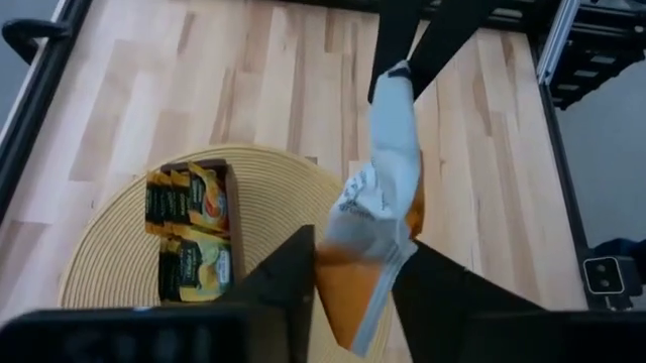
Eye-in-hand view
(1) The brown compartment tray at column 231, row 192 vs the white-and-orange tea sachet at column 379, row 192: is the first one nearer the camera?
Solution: Nope
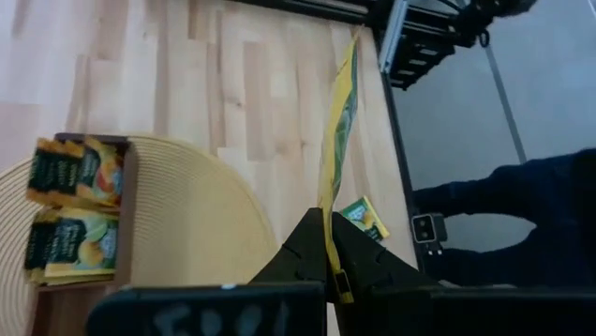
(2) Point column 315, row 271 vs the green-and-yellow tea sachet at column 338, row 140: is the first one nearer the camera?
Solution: Yep
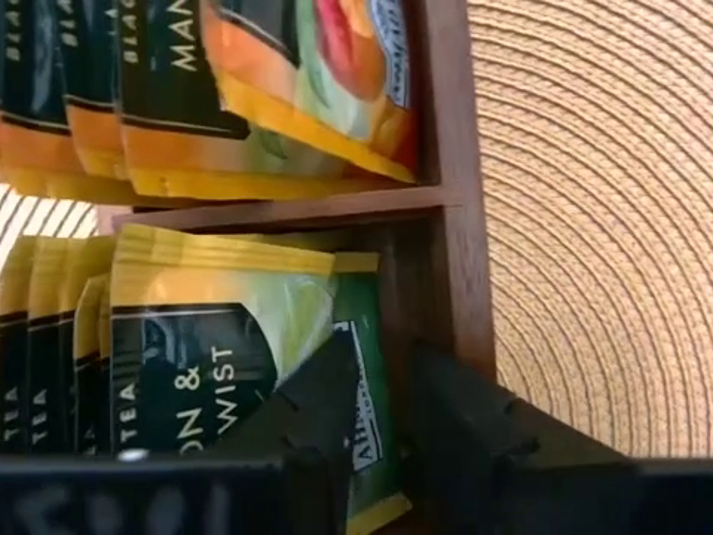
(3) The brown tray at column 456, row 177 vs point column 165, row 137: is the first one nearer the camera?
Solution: Nope
